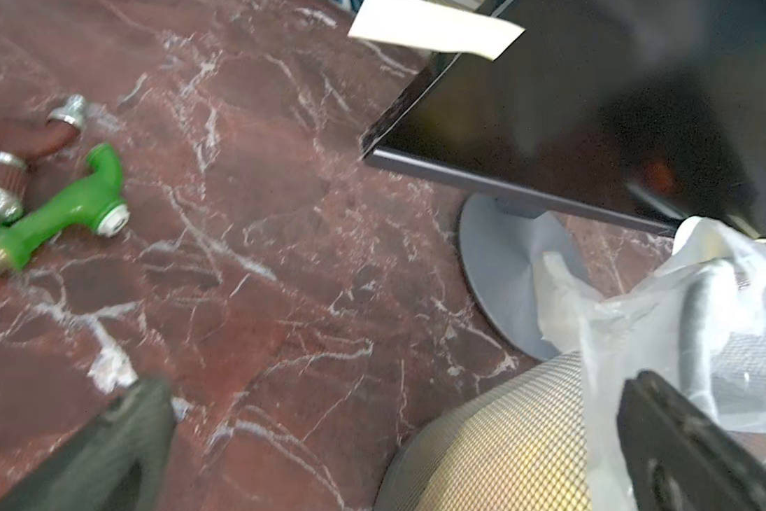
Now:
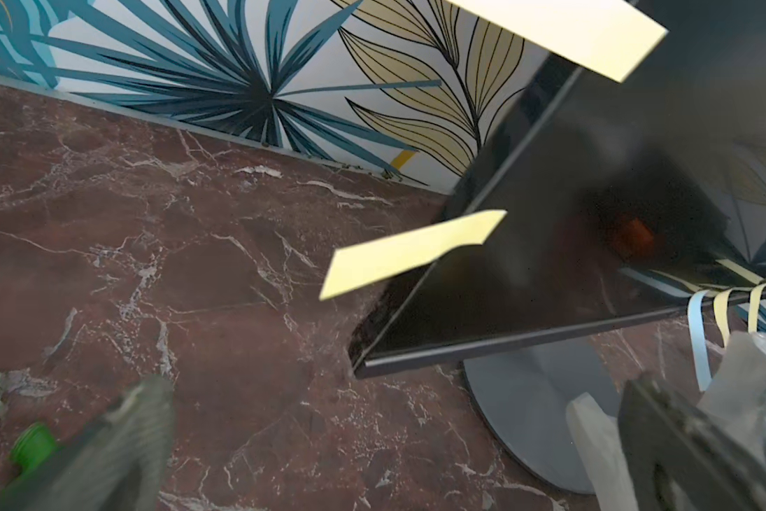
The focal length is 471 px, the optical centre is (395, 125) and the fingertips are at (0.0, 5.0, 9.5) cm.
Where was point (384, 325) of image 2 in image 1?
[396, 119]
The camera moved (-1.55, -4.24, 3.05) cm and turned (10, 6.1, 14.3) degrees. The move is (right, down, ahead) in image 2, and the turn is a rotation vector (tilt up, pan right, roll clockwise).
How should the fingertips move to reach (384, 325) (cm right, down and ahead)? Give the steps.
Match in image 1: (396, 119)
Lens distortion: small, but non-square pixels can throw off triangulation
Estimated depth ≈ 21.3 cm
Right of the camera ≈ -0.5 cm
Down from the camera ≈ 8.4 cm
From the fingertips = (right, down, depth) - fingertips = (-0.5, 8.4, 21.3) - (0.0, 5.0, 9.5) = (-0.5, 3.4, 11.8) cm
Between the fingers? no
